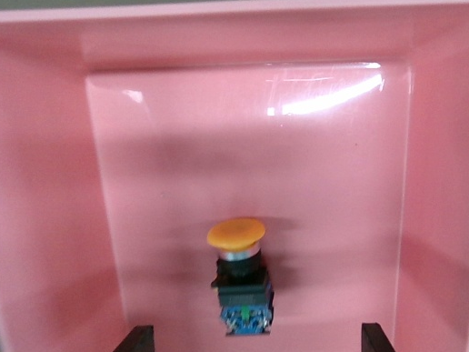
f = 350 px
> If the gripper moves 1.6 inches in the direction it points, is it still short of the pink bin @ (x=343, y=121), or not? Write 1 for yes and 0 for no.
1
> What lateral and vertical jog brings the TCP onto the line toward the pink bin @ (x=343, y=121)?
2.1 inches right, 4.1 inches up.
